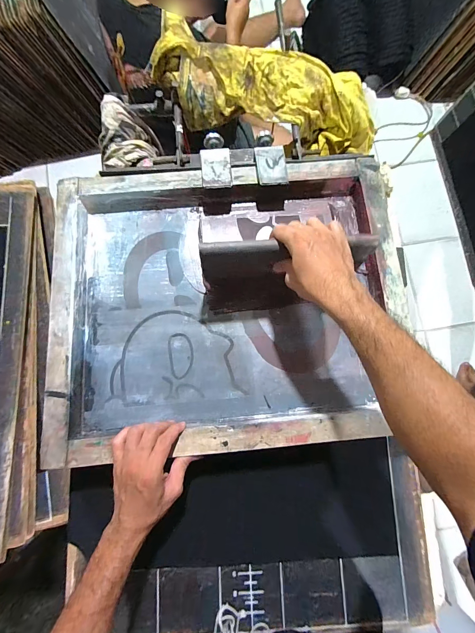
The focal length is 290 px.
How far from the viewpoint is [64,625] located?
30.5 centimetres

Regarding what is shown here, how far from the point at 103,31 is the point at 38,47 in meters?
0.233

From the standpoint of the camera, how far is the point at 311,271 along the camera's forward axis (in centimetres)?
33.5

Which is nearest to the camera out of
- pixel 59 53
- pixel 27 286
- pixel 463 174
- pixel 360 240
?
pixel 360 240

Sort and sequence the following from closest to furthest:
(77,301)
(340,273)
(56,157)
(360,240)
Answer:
(340,273)
(360,240)
(77,301)
(56,157)

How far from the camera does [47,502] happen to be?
1.999ft

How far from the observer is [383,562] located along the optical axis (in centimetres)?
48.0

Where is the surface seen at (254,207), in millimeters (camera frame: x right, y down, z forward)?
(33, -207, 547)

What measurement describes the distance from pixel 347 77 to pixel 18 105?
52.05 inches

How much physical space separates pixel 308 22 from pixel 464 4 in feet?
2.205

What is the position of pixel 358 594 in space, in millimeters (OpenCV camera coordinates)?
(195, 448, 464)

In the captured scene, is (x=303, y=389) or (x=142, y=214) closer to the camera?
(x=303, y=389)

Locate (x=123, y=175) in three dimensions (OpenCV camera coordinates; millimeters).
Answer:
(-206, -255, 521)

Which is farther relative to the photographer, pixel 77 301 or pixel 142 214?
pixel 142 214

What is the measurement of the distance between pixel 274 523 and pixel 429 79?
194.2 cm

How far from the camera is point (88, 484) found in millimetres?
486

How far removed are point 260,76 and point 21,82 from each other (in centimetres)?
109.5

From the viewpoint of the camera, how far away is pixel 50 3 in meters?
0.915

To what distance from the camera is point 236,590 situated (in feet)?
1.544

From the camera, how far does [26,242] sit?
2.230 feet

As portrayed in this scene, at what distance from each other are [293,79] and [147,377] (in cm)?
59.8

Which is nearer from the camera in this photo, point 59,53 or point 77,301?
point 77,301

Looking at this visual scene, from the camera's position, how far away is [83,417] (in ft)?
1.520
